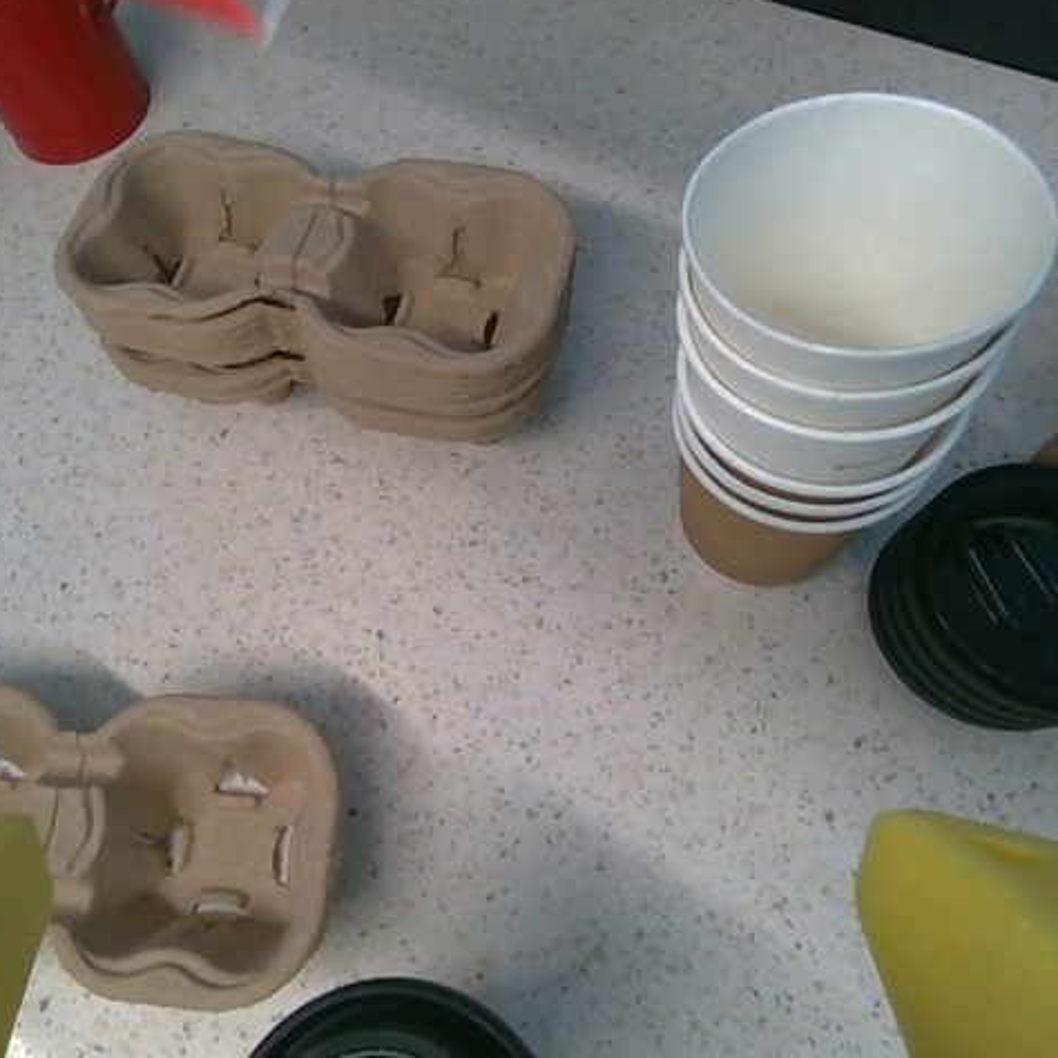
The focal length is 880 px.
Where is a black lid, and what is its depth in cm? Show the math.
Position in the image: (1016, 576)
Edge pixels: (1010, 467), (1010, 722)
Span in pixels = 722 - 467 = 255 px
Real span: about 8.9 cm
Distance = focal length * real span / span in pixels = 880 * 8.9 / 255 = 30.7 cm
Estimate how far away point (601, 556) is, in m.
0.381
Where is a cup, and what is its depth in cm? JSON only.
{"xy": [871, 233], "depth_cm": 25.1}
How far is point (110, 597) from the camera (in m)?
0.404
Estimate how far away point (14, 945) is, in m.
0.087
